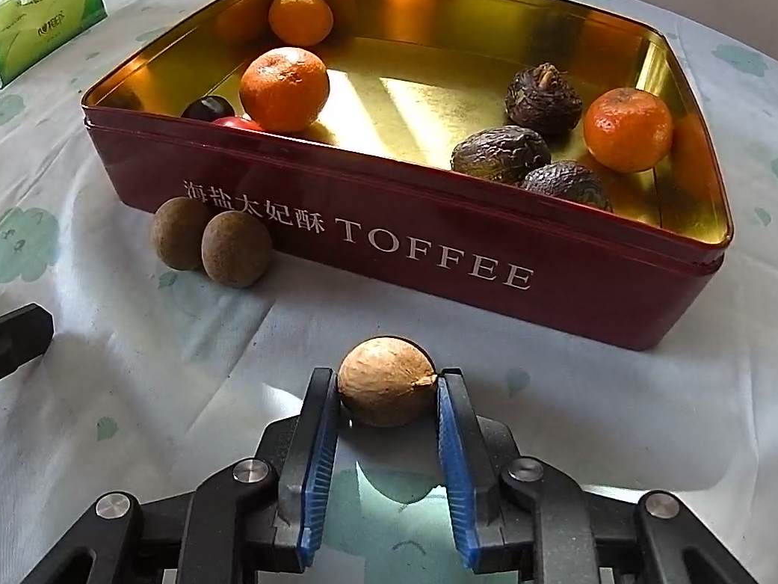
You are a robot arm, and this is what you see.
Operator: Any idea how far the cloth at (762, 432) is from the brown fruit at (386, 380)? In cm, please. Digits only.
Robot: 13.4
Operator: Give your best guess for how wide the brown fruit is. In cm, please. Digits only.
Robot: 2.4
Operator: Which is nearest the camera out of the brown fruit and the tin?
Robot: brown fruit
